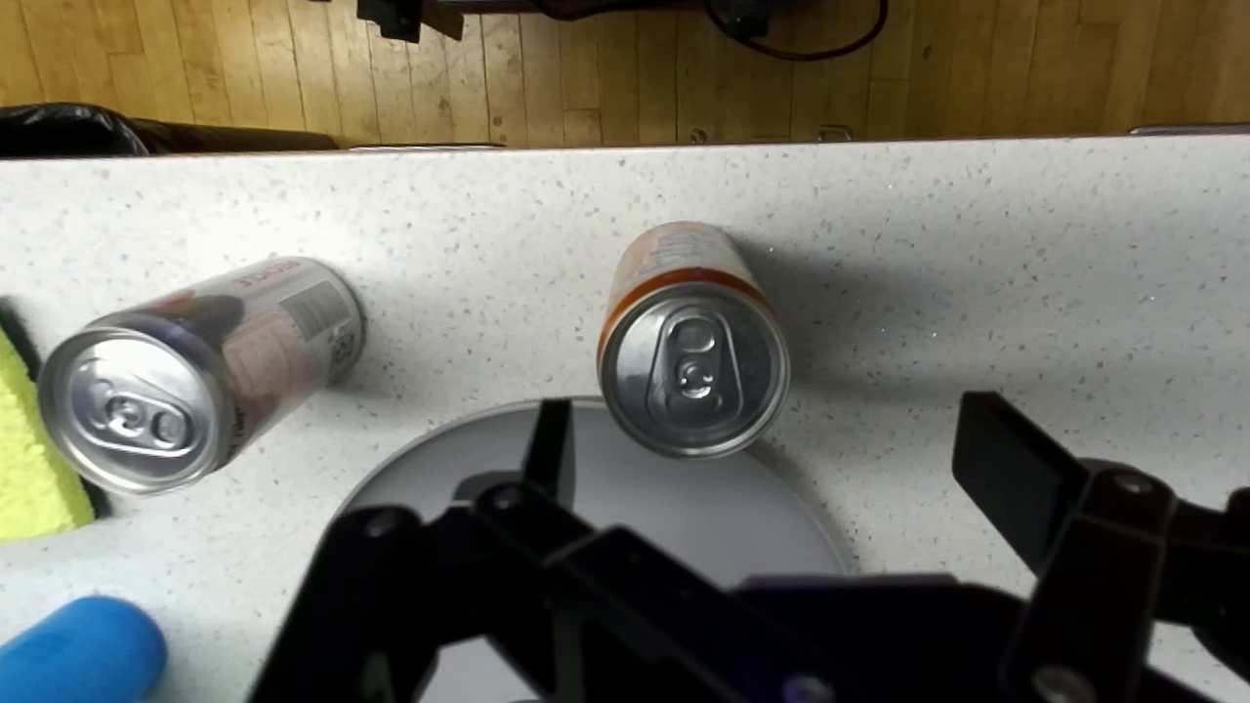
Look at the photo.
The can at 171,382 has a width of 57 millimeters.
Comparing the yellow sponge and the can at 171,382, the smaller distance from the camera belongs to the can.
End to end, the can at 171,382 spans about 112 millimeters.
